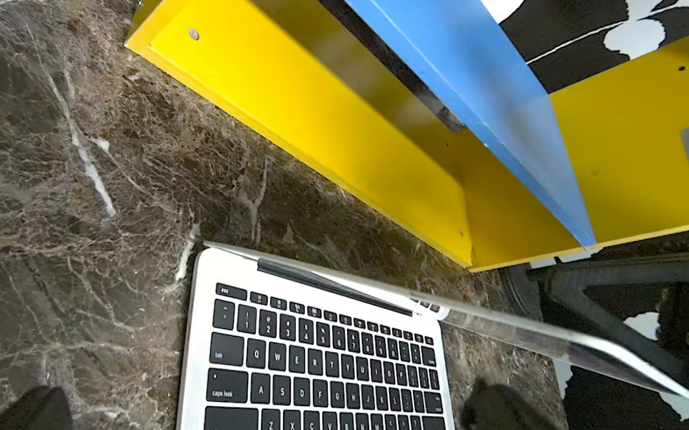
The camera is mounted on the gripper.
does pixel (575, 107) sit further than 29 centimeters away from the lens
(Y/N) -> Y
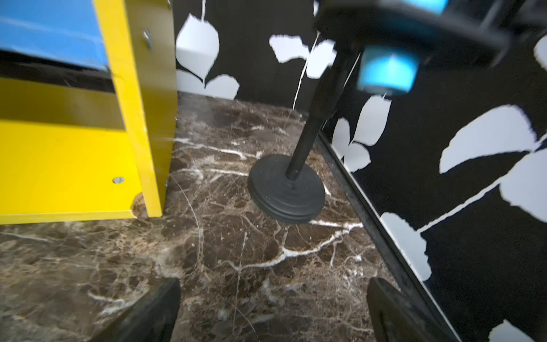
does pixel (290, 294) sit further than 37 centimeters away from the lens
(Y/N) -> N
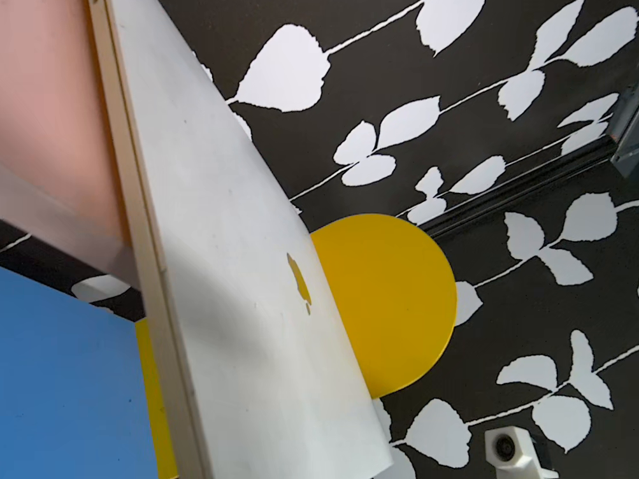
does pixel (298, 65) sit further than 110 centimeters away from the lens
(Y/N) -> N
